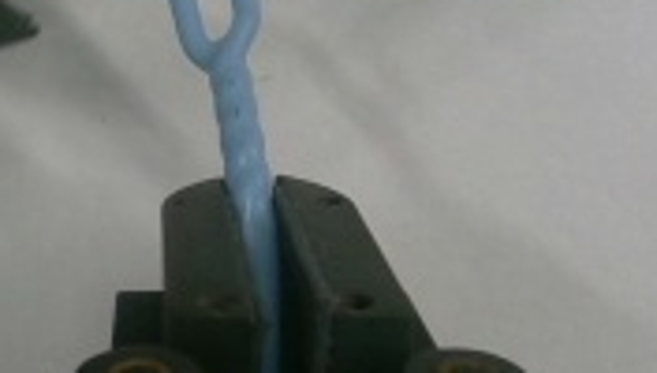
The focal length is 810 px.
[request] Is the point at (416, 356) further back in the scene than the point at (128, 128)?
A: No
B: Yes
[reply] A
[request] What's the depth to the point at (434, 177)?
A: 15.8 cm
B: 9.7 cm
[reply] A
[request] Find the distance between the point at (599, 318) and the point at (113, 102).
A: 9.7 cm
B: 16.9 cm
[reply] A
